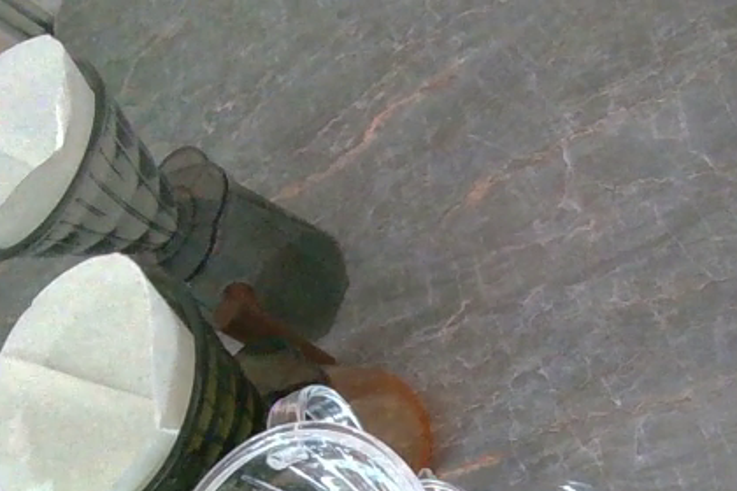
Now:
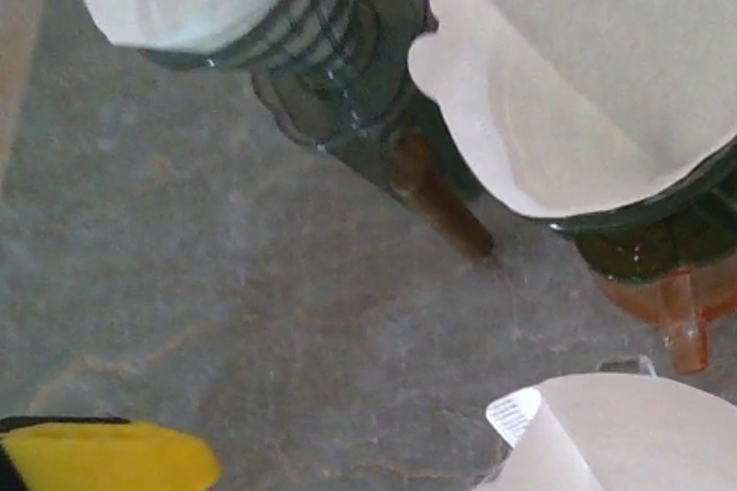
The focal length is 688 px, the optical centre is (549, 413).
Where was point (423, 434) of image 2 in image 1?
out of view
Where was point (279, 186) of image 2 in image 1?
hidden
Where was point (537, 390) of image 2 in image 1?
moved
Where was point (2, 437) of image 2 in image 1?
out of view
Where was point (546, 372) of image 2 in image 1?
hidden
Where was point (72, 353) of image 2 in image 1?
out of view
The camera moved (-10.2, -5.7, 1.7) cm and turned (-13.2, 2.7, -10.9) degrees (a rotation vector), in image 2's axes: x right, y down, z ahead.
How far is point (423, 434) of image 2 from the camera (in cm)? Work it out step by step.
Same point in image 1: out of view, so can't triangulate
Estimated depth ≈ 40.1 cm
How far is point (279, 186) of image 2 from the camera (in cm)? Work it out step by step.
Same point in image 1: hidden, so can't triangulate
Estimated depth ≈ 45.2 cm
